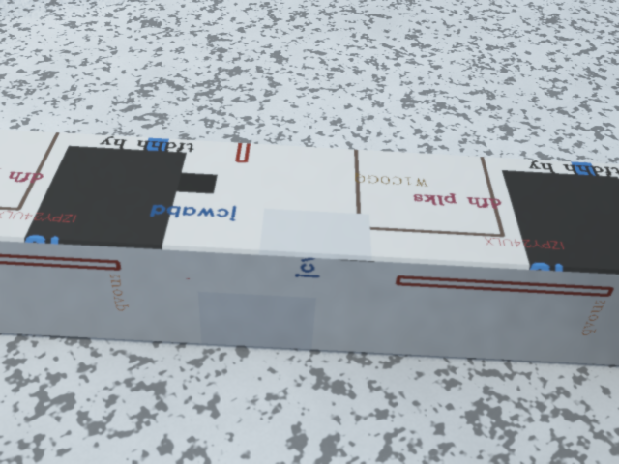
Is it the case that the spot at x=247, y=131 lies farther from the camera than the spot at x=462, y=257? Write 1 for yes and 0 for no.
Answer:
1
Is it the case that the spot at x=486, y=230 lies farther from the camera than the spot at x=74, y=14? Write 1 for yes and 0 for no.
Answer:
0
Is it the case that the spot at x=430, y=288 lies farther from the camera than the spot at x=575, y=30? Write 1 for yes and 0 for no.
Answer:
0
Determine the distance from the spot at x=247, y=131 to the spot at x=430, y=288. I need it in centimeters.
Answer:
11.8 cm.
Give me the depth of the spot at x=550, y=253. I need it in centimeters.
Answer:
17.4 cm.
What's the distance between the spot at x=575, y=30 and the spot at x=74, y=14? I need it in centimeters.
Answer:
23.5 cm.
